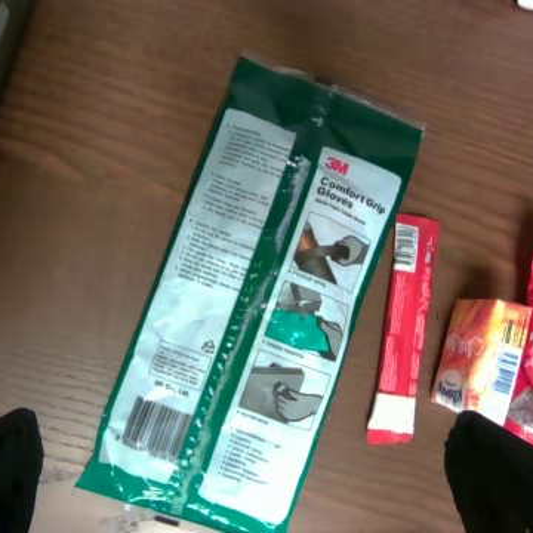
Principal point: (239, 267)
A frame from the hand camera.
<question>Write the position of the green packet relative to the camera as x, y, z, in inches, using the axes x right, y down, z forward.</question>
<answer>(-0.4, 3.2, 12.0)</answer>
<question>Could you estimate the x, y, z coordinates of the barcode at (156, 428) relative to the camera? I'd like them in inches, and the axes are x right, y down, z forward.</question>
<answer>(-2.1, 3.9, 11.7)</answer>
